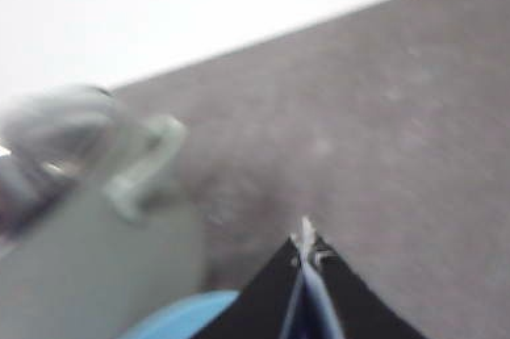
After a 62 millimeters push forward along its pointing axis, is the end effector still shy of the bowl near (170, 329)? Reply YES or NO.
YES
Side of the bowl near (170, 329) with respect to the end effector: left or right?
Left
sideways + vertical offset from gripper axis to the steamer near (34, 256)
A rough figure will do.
130 millimeters to the left; 85 millimeters down
